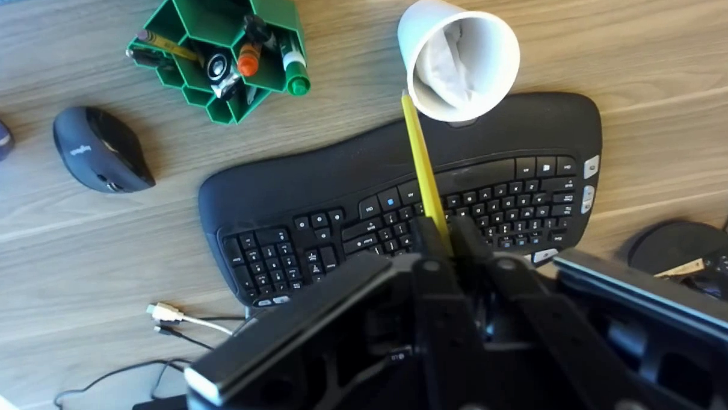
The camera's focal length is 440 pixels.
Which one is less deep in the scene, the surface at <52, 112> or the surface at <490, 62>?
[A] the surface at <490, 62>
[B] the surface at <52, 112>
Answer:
A
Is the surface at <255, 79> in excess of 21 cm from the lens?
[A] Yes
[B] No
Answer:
A
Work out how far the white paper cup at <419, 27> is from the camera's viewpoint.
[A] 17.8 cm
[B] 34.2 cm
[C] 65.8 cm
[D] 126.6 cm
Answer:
B
